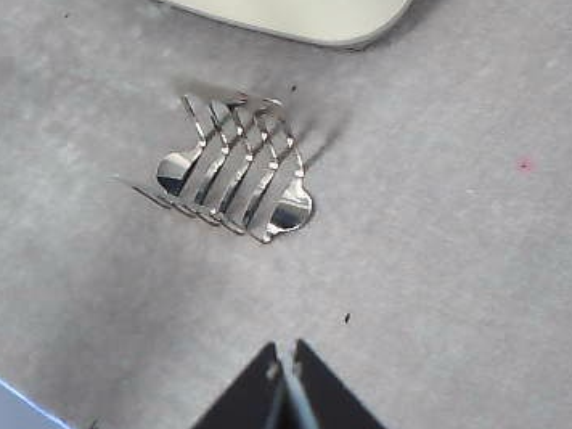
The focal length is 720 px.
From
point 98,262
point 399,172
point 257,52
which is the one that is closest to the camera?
point 399,172

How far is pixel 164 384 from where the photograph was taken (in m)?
0.421

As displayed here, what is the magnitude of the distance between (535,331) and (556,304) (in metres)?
0.018

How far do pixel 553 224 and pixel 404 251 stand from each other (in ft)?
0.267

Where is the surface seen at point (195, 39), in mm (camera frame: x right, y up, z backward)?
(-66, 127, -525)

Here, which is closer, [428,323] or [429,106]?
[428,323]

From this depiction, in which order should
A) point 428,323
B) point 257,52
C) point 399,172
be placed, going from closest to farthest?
point 428,323, point 399,172, point 257,52

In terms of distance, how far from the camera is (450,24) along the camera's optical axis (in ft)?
1.530

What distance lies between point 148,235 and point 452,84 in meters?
0.214

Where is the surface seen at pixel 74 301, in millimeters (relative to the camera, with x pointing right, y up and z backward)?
(-135, -55, -462)

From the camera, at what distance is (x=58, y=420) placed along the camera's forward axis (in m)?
0.431

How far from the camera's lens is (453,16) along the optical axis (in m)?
0.468

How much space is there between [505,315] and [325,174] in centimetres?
13.7

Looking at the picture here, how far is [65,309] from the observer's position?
46.1 centimetres

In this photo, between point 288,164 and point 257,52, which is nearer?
point 288,164

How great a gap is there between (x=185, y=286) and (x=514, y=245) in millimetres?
194

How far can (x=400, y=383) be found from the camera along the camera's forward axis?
0.382m

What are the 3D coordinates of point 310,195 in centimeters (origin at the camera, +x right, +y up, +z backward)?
(1.5, 1.2, -44.4)

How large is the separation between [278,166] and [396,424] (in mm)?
175

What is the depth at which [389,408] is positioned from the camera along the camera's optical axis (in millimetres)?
378

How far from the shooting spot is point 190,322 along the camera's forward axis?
43.3 centimetres

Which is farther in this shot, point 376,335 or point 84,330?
point 84,330

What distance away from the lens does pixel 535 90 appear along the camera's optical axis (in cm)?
43.0
